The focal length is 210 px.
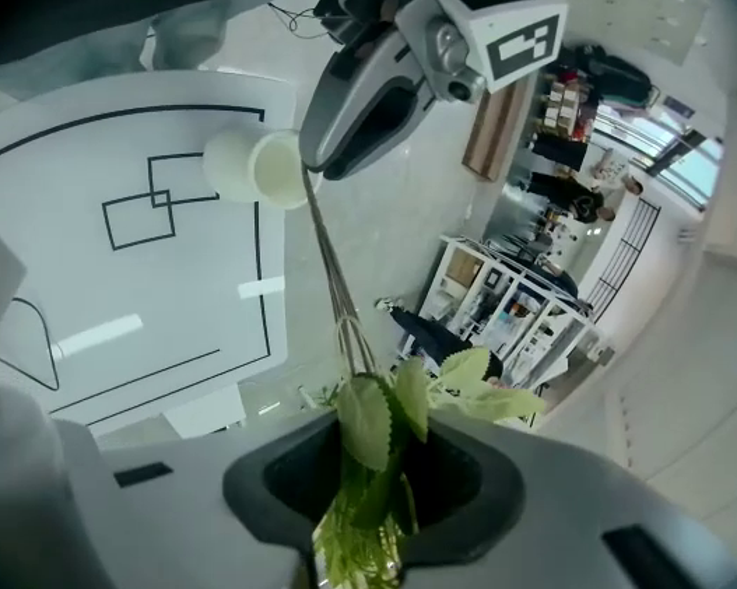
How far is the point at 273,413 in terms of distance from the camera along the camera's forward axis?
200.7cm

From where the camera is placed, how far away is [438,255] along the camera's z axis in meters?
2.576

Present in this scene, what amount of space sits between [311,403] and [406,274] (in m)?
1.708

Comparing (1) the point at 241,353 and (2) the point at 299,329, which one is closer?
(1) the point at 241,353

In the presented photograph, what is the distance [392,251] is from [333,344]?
3.601 feet

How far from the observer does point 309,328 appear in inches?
68.41

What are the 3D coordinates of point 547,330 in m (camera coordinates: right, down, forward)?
(2.112, 0.408, 1.998)

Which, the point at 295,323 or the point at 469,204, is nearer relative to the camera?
the point at 295,323

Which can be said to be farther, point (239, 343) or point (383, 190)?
point (383, 190)

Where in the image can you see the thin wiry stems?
[327,262]

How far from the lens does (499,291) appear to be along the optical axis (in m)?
2.153

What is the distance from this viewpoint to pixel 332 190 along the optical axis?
125.2cm

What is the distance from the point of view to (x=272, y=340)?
0.492m

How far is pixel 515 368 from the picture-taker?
7.437ft

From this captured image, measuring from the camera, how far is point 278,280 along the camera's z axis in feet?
1.406

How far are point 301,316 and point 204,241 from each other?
1375mm

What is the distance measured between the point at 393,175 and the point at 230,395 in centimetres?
178.6

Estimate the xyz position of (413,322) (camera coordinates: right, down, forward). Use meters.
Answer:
(0.495, 0.309, 2.282)
